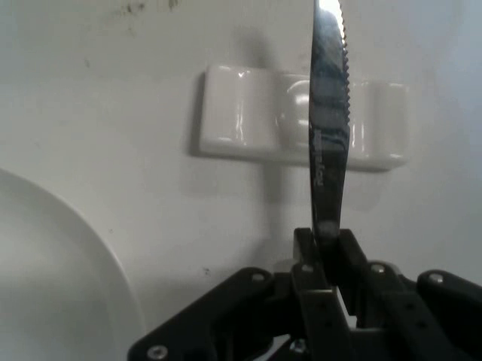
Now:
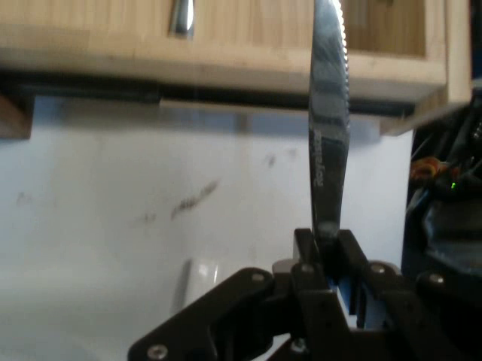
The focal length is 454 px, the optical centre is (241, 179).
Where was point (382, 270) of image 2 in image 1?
on the gripper
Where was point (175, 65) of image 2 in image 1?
out of view
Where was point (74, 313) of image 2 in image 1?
[27, 164]
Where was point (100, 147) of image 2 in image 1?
out of view
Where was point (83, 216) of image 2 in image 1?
[28, 16]
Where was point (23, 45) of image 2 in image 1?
out of view
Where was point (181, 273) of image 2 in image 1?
[191, 100]
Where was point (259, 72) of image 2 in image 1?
out of view
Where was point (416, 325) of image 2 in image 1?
on the gripper
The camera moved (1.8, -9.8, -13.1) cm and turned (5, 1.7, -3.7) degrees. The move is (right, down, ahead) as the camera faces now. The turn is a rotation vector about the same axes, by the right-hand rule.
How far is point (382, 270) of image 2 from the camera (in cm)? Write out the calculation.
Match in image 1: it moves with the camera, so can't triangulate
Estimated depth ≈ 14.1 cm
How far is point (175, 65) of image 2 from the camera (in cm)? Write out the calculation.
Match in image 1: out of view, so can't triangulate
Estimated depth ≈ 29.4 cm
